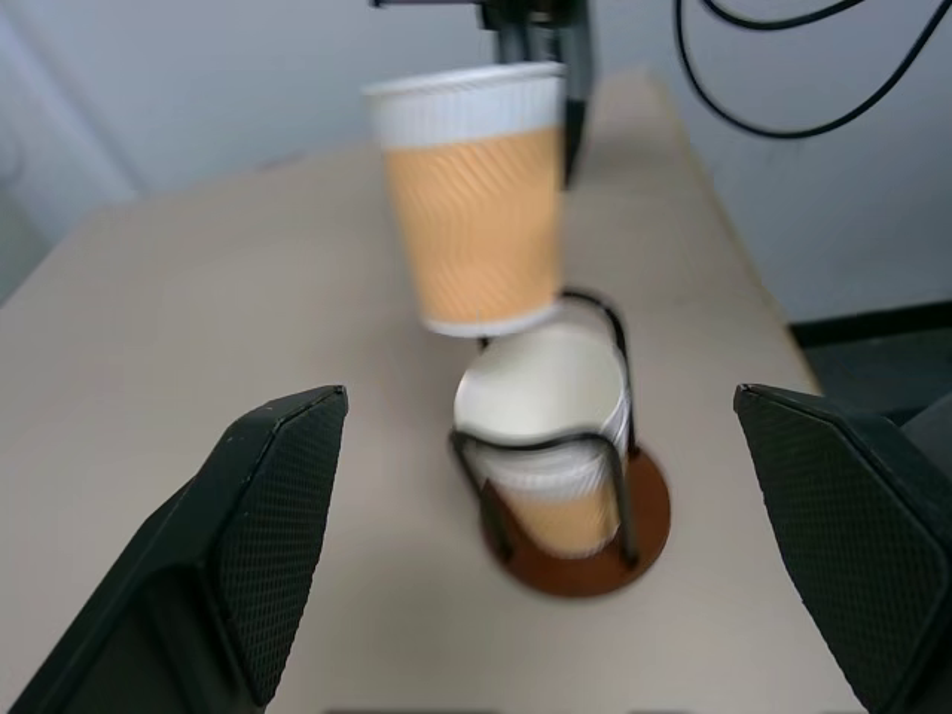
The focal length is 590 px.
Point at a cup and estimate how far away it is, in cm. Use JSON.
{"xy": [470, 137], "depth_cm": 19.5}
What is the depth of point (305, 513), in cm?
8.1
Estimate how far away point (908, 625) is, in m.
0.062
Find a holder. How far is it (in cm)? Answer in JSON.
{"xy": [640, 487], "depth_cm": 30.8}
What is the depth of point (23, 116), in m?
0.807
